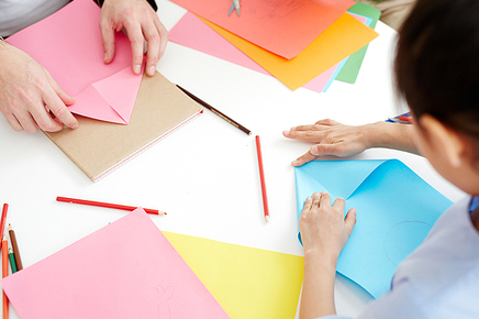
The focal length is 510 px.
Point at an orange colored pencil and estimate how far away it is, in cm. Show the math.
Position in the image: (106, 205)
Endpoints: (57, 198), (166, 213)
Size in the image = sqrt((166 - 57)^2 + (213 - 198)^2) = 110 px
Physical size ≈ 17.1 cm
Depth = focal length * physical size / size in the image = 510 * 17.1 / 110 = 79.3 cm
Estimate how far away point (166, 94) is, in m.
0.931
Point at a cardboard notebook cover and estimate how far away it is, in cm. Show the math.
Position in the image: (131, 136)
Endpoints: (70, 158), (188, 97)
Size in the image = sqrt((188 - 70)^2 + (158 - 97)^2) = 133 px
Physical size ≈ 22.5 cm
Depth = focal length * physical size / size in the image = 510 * 22.5 / 133 = 86.3 cm
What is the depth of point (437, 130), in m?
0.559
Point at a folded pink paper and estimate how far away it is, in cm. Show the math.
Position in the image: (84, 61)
Endpoints: (45, 19), (131, 114)
Size in the image = sqrt((131 - 45)^2 + (114 - 19)^2) = 128 px
Physical size ≈ 23.8 cm
Depth = focal length * physical size / size in the image = 510 * 23.8 / 128 = 94.8 cm
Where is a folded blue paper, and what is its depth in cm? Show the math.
Position in the image: (377, 213)
Endpoints: (334, 161), (407, 255)
Size in the image = sqrt((407 - 334)^2 + (255 - 161)^2) = 119 px
Physical size ≈ 18.4 cm
Depth = focal length * physical size / size in the image = 510 * 18.4 / 119 = 78.9 cm
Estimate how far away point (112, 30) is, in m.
0.971
